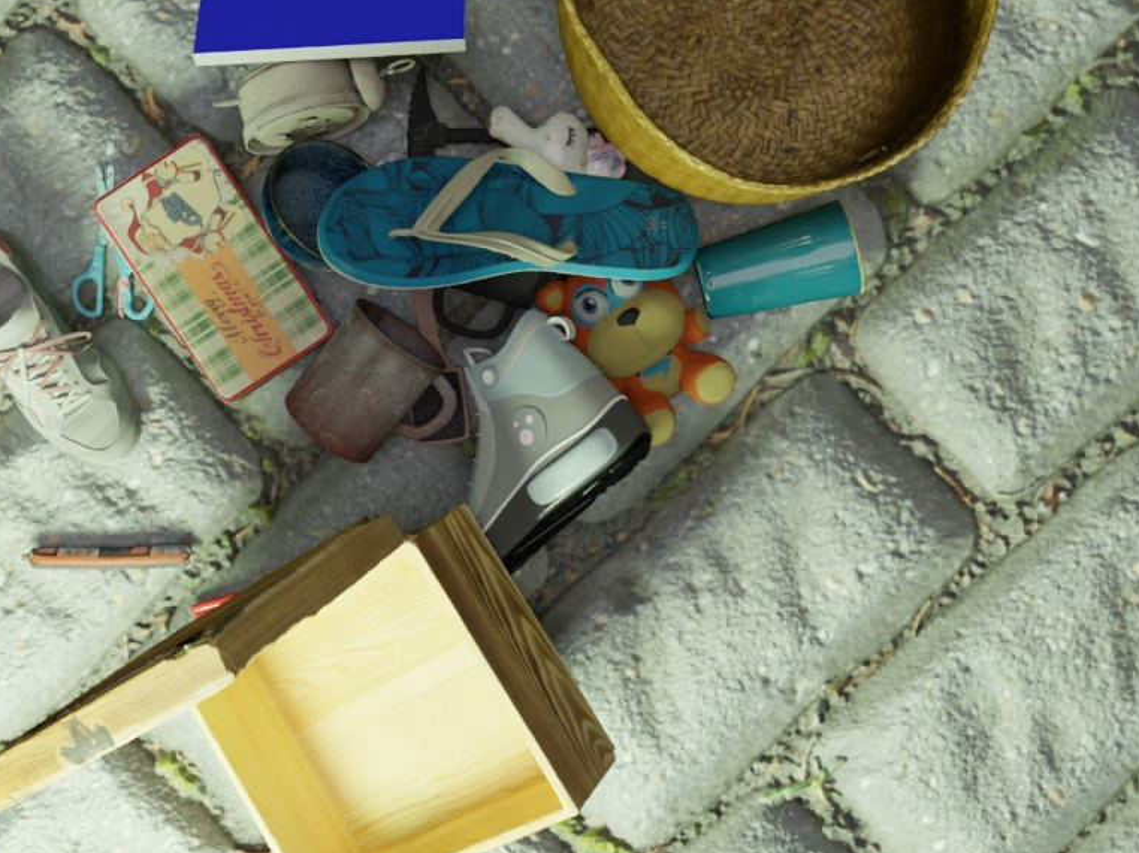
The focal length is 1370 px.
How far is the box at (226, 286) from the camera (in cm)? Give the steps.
Opposite edges: (144, 169), (282, 370)
Real size parallel to the image plane ≈ 20.3 cm
Size in the image = sqrt((282 - 144)^2 + (370 - 169)^2) = 244 px
Depth = focal length * real size / size in the image = 1370 * 20.3 / 244 = 114.0 cm
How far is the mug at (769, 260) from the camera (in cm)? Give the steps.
Opposite edges: (699, 285), (857, 244)
Real size parallel to the image plane ≈ 13.0 cm
Size in the image = sqrt((857 - 699)^2 + (285 - 244)^2) = 163 px
Depth = focal length * real size / size in the image = 1370 * 13.0 / 163 = 109.3 cm
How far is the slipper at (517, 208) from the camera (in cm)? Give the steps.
Opposite edges: (316, 230), (697, 218)
Real size parallel to the image plane ≈ 29.0 cm
Size in the image = sqrt((697 - 316)^2 + (230 - 218)^2) = 381 px
Depth = focal length * real size / size in the image = 1370 * 29.0 / 381 = 104.3 cm
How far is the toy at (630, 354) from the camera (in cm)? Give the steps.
Opposite edges: (547, 281), (673, 434)
Real size parallel to the image plane ≈ 15.9 cm
Size in the image = sqrt((673 - 547)^2 + (434 - 281)^2) = 198 px
Depth = focal length * real size / size in the image = 1370 * 15.9 / 198 = 110.0 cm
